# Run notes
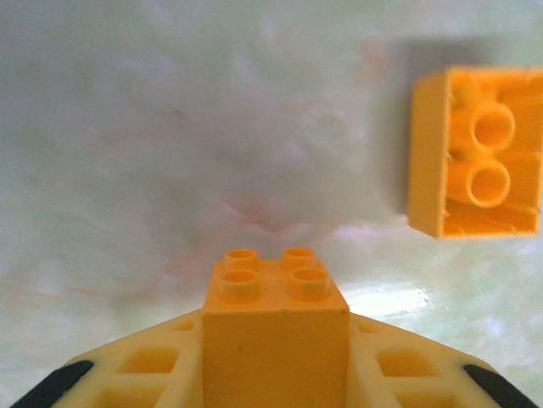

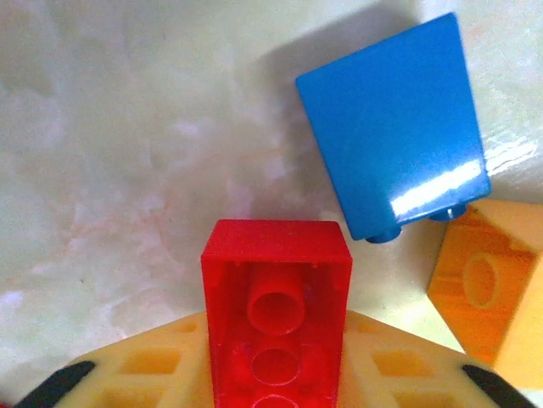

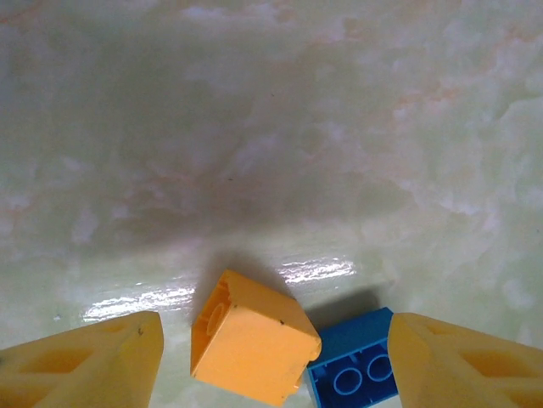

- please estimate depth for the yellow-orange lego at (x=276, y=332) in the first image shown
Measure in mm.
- 71 mm.
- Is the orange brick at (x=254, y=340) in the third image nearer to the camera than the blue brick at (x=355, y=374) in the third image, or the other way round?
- The orange brick.
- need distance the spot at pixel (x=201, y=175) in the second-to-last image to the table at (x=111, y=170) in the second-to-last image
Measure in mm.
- 24 mm.
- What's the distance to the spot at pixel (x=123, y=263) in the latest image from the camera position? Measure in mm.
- 135 mm.
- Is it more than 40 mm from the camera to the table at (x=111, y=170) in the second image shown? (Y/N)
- Y.
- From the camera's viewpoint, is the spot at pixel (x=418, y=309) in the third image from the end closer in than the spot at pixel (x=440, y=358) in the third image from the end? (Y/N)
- N.
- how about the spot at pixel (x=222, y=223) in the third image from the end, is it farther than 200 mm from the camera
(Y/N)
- N.
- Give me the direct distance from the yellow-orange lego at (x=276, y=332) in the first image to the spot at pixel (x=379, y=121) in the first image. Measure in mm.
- 79 mm.
